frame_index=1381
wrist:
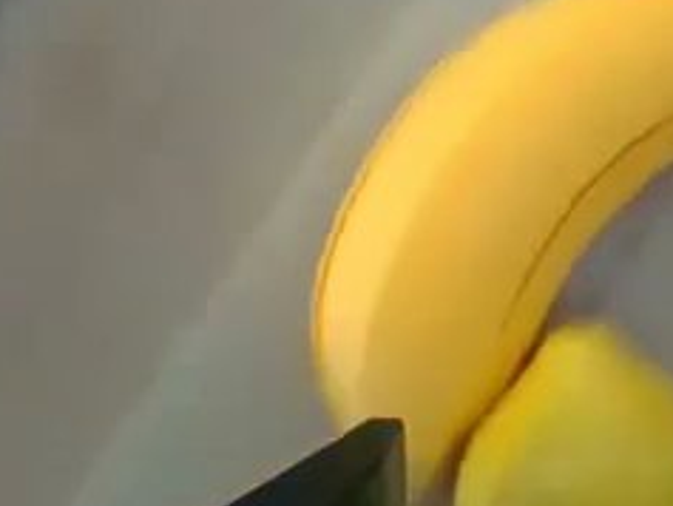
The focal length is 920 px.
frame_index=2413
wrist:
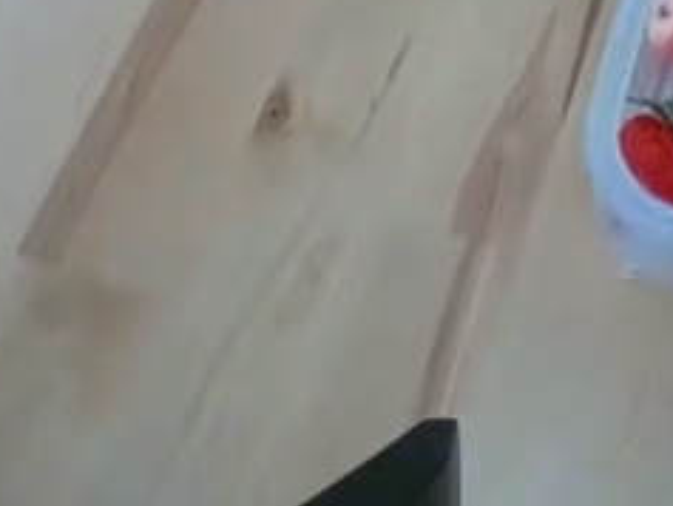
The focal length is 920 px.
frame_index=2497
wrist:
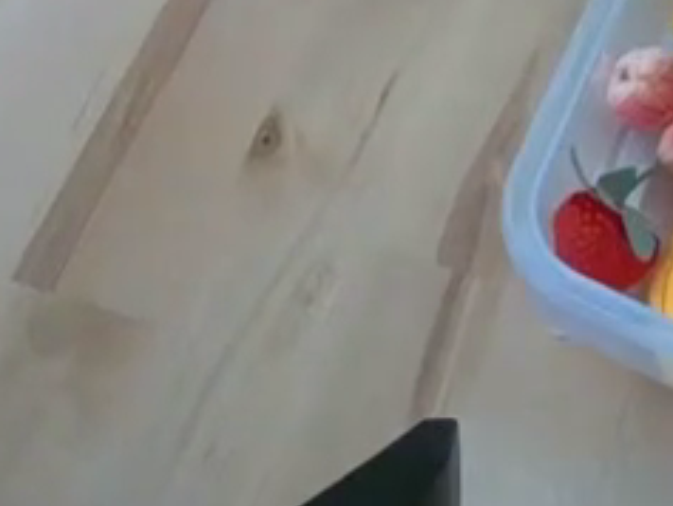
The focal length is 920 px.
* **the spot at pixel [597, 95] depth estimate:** 30.5 centimetres
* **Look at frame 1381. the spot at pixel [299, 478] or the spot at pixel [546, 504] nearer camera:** the spot at pixel [299, 478]
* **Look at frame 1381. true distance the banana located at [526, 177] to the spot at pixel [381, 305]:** 2.7 centimetres
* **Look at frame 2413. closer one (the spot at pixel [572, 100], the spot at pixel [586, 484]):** the spot at pixel [586, 484]
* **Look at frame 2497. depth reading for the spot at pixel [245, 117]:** 30.0 centimetres
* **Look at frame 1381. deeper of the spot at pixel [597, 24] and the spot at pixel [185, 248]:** the spot at pixel [185, 248]
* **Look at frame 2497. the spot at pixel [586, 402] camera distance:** 26.6 centimetres
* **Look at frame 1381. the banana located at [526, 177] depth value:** 12.9 centimetres
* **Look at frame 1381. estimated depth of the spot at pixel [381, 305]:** 13.3 centimetres
